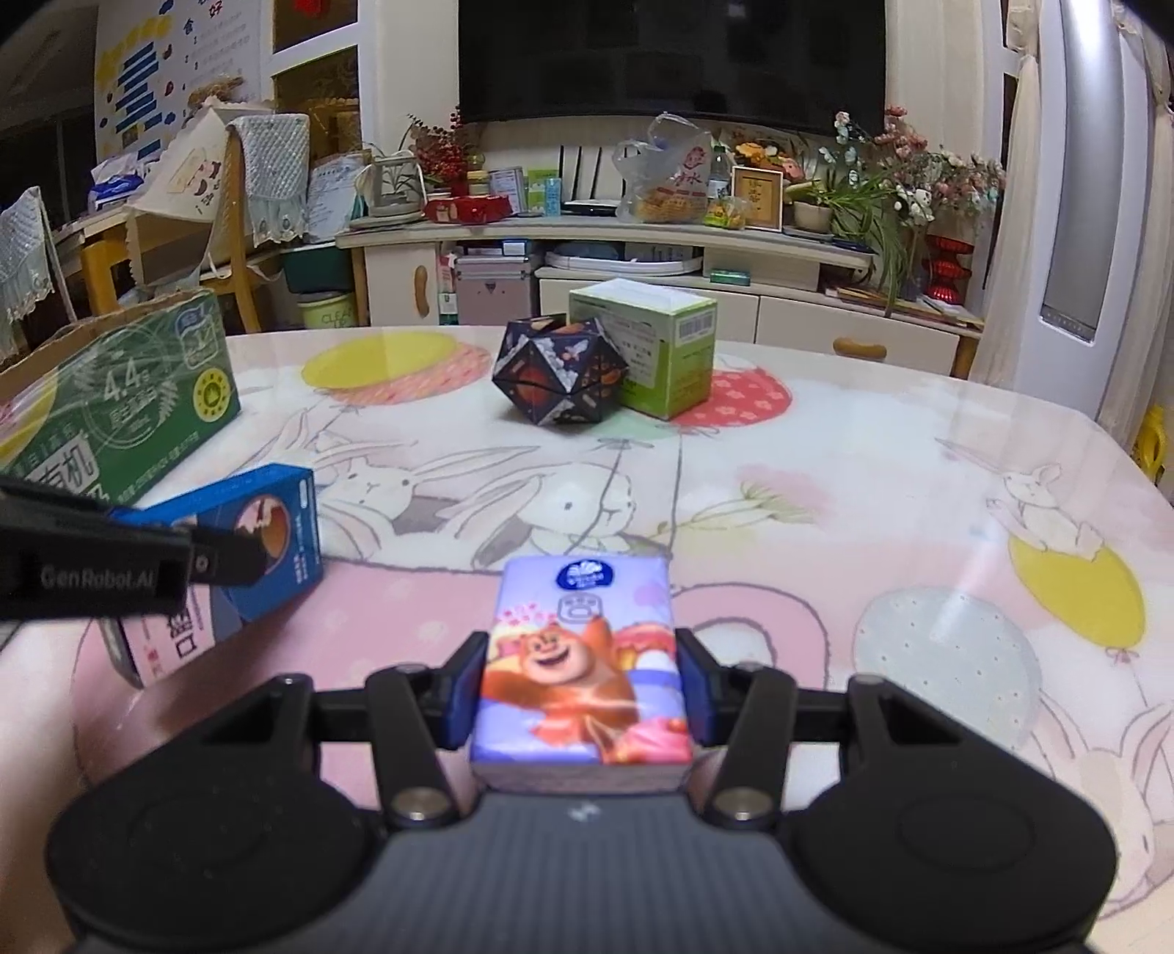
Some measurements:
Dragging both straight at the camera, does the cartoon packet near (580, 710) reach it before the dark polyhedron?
Yes.
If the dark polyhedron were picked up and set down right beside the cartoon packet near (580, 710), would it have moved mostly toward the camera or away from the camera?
Toward the camera.
